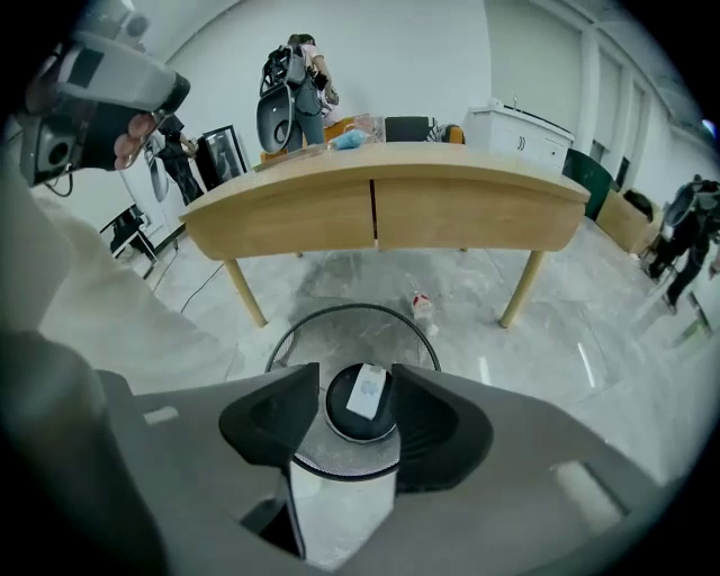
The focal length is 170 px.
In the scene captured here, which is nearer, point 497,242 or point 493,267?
point 497,242

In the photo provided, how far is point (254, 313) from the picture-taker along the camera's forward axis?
1.737 ft

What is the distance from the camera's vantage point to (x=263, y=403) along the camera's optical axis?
0.05 meters

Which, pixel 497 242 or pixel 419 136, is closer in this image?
pixel 497 242

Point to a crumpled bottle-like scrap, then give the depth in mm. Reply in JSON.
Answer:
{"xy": [423, 305], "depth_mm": 504}

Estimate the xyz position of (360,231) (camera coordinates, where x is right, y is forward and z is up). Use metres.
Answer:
(0.006, 0.255, 0.082)

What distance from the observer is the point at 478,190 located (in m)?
0.17

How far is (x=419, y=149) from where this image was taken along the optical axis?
0.28 m

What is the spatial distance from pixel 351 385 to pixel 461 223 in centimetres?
43.5

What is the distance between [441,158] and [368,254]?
2.071ft

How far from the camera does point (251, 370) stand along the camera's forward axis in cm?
41.0

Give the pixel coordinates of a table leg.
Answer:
(519, 290)

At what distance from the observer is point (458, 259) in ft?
2.33

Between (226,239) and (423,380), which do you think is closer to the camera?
(423,380)

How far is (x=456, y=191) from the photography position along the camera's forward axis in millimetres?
179

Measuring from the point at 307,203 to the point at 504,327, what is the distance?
66.1cm

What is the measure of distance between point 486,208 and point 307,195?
24.2cm

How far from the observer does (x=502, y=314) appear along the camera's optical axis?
0.49 meters

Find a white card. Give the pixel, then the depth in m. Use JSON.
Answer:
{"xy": [366, 390], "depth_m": 0.381}

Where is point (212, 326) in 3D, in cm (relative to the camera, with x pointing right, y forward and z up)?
(-64.2, 61.5, -18.6)
